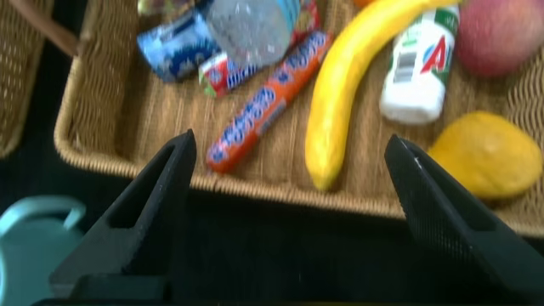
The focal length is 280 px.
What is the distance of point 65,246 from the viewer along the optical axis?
233mm

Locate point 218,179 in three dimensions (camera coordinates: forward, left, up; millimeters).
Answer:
(207, 39, -18)

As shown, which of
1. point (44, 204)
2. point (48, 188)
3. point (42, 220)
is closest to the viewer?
point (44, 204)

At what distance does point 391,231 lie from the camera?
10.41 inches

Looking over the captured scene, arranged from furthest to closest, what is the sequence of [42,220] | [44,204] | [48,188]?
[48,188] → [42,220] → [44,204]

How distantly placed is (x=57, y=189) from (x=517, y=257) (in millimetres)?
348

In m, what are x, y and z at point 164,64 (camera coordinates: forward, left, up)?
(0.245, 0.094, 0.082)

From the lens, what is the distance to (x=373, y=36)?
0.239 meters

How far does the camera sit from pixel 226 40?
0.237m

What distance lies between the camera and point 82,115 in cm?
23.2

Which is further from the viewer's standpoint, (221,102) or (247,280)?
(221,102)

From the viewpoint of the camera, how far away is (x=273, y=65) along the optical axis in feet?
0.902

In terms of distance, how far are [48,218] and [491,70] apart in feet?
1.374

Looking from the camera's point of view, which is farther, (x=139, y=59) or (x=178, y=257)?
(x=139, y=59)

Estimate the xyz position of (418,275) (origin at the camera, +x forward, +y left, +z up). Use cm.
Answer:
(25.8, -14.0, -11.3)

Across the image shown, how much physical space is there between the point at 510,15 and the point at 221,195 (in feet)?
0.951

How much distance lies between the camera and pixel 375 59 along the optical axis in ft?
0.920

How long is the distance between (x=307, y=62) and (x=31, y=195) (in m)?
0.304

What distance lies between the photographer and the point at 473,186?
0.219 meters

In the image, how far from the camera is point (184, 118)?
0.931 ft

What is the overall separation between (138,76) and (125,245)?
10.32 inches

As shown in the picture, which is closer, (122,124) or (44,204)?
(44,204)

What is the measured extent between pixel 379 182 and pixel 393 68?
0.106 m
